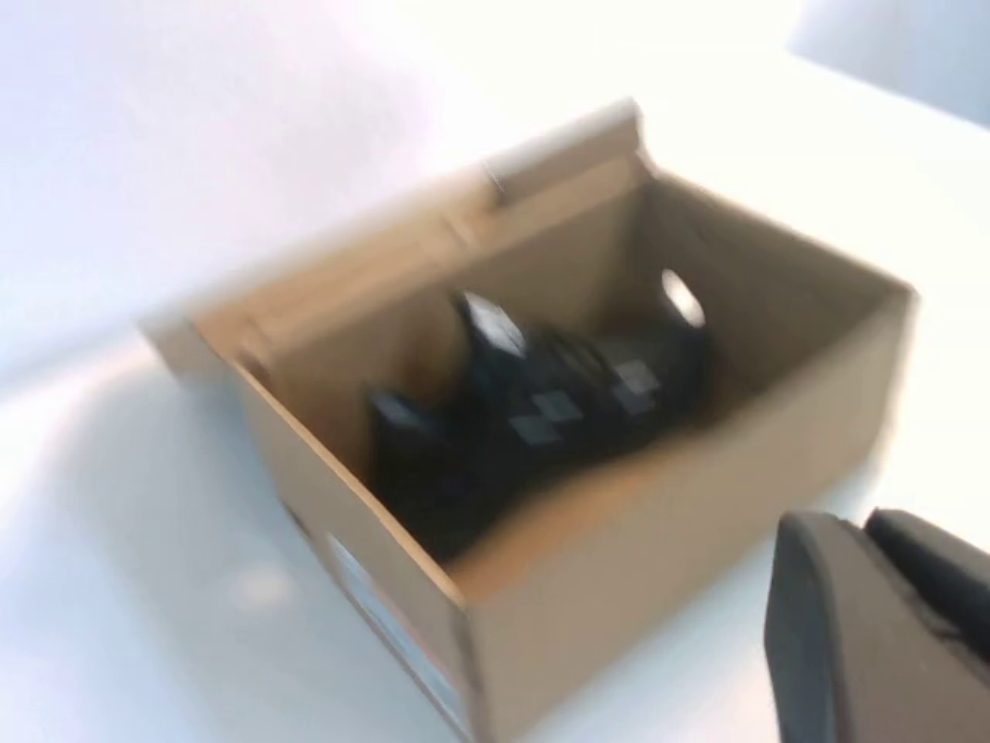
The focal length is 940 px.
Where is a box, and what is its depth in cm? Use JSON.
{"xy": [619, 575], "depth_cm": 43.9}
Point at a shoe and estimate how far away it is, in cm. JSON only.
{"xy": [526, 403], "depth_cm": 56.5}
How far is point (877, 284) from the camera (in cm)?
54.3
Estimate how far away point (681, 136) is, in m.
0.946
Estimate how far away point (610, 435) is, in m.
0.593
